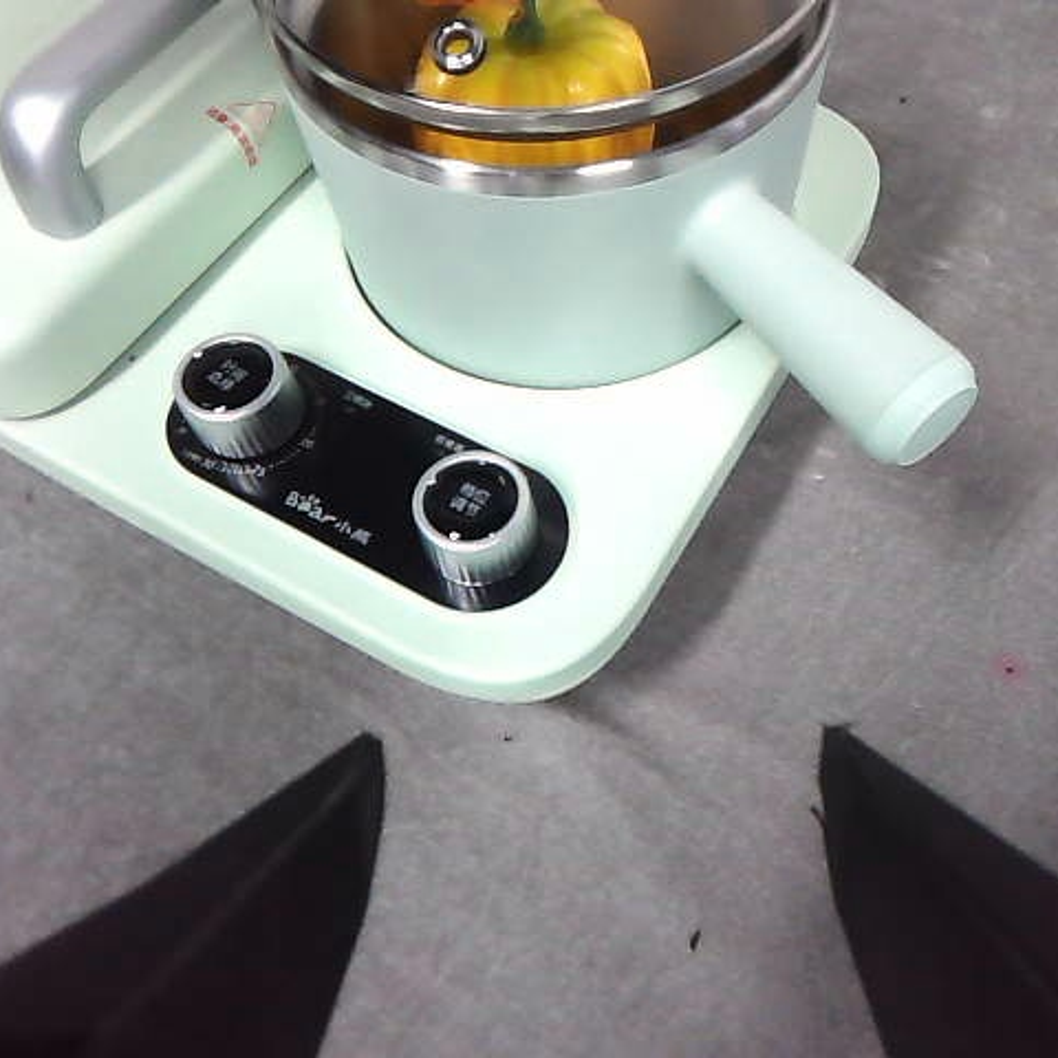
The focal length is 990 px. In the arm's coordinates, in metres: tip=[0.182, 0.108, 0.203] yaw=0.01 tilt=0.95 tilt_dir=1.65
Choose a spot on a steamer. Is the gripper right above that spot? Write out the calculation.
Steamer: at (538, 265)
Going straight down, the gripper lands at: (652, 993)
Offset right in the image ≈ -0.022 m
Offset up in the image ≈ 0.159 m
Image right, in the arm's axes = (cos(yaw), sin(yaw)) = (cos(0.01), sin(0.01)) = (1.000, 0.010)
Image up, in the arm's axes = (-sin(yaw), cos(yaw)) = (-0.010, 1.000)
Move = offset right × image right + offset up × image up = -0.022 × (1.000, 0.010) + 0.159 × (-0.010, 1.000) = (-0.024, 0.159) m
Goal = tip + move = (0.182, 0.108) + (-0.024, 0.159) = (0.158, 0.267) m
Distance to move = √((-0.024)² + 0.159²) = 0.161 m
Lined up (within 0.02 m)? 0.161 ≥ 0.02, so no
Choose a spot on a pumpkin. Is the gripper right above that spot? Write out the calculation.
Pumpkin: at (538, 62)
Going straight down, the gripper lands at: (652, 993)
Offset right in the image ≈ -0.025 m
Offset up in the image ≈ 0.247 m
Image right, in the arm's axes = (cos(yaw), sin(yaw)) = (cos(0.01), sin(0.01)) = (1.000, 0.010)
Image up, in the arm's axes = (-sin(yaw), cos(yaw)) = (-0.010, 1.000)
Move = offset right × image right + offset up × image up = -0.025 × (1.000, 0.010) + 0.247 × (-0.010, 1.000) = (-0.027, 0.247) m
Goal = tip + move = (0.182, 0.108) + (-0.027, 0.247) = (0.155, 0.355) m
Distance to move = √((-0.027)² + 0.247²) = 0.248 m
Lined up (within 0.02 m)? 0.248 ≥ 0.02, so no
